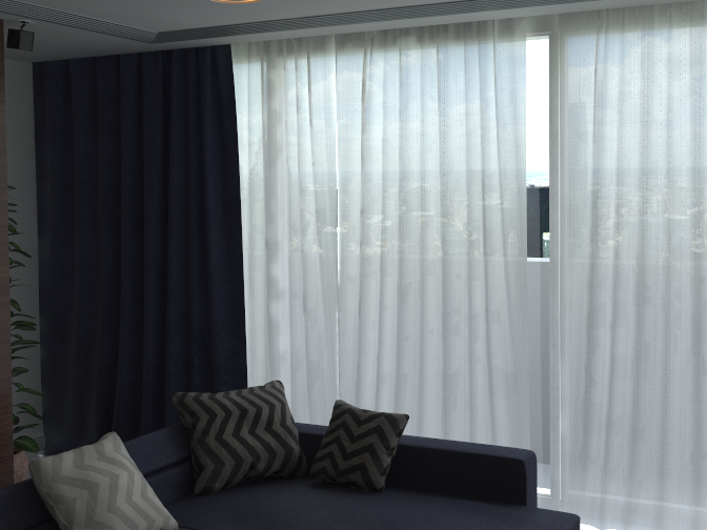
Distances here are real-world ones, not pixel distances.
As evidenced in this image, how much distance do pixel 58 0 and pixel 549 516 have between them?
3.11 m

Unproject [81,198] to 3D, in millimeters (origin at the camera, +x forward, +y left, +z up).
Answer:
(5969, 1722, 427)

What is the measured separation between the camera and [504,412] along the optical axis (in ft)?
15.9

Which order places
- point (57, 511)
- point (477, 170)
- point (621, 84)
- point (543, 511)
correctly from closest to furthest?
point (57, 511)
point (543, 511)
point (621, 84)
point (477, 170)

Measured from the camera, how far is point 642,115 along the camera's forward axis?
4.31 meters

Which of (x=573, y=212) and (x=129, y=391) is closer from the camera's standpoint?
(x=573, y=212)

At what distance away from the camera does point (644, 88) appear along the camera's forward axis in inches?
169

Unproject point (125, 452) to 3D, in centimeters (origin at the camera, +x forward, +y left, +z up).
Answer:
(389, 93, -77)

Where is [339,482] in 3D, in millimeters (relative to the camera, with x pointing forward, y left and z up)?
(4351, 63, -1002)

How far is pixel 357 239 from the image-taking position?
522 cm

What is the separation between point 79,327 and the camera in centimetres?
606

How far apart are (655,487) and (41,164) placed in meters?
4.25

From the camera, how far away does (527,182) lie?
189 inches

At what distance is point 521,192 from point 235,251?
1766 mm

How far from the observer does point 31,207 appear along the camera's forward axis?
20.1 feet

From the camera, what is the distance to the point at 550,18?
4640mm

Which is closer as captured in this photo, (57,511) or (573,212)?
(57,511)

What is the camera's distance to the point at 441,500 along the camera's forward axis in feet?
13.6

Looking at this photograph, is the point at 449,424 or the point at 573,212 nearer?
the point at 573,212

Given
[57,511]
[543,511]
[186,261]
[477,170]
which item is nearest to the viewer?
[57,511]

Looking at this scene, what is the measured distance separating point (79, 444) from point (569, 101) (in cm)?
385

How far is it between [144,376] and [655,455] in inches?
120

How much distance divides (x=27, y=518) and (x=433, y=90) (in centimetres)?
284
